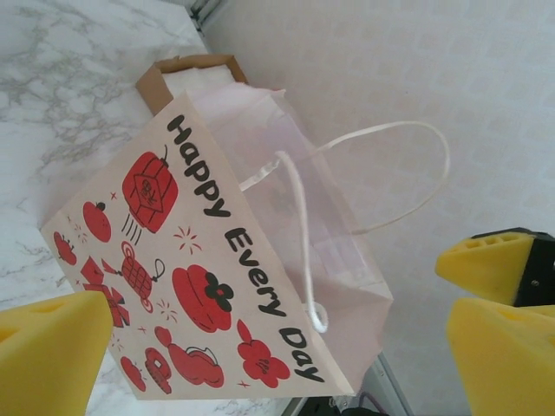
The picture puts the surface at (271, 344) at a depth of 0.226 m.
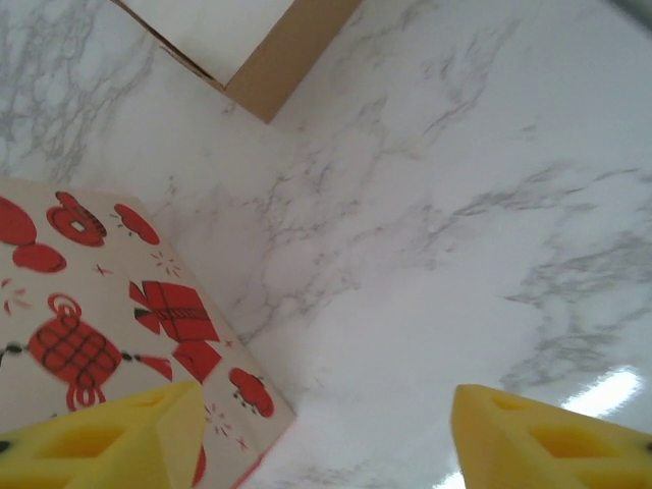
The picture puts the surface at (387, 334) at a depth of 0.250 m.
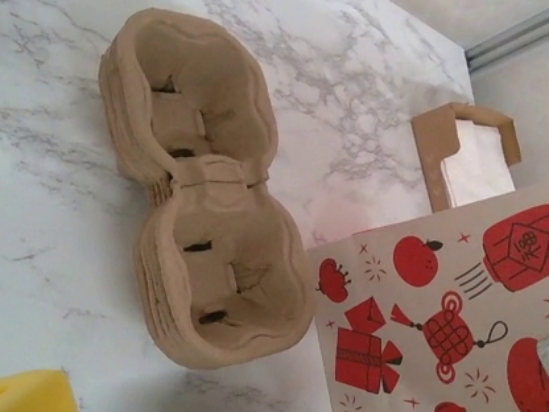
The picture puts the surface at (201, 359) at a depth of 0.280 m.
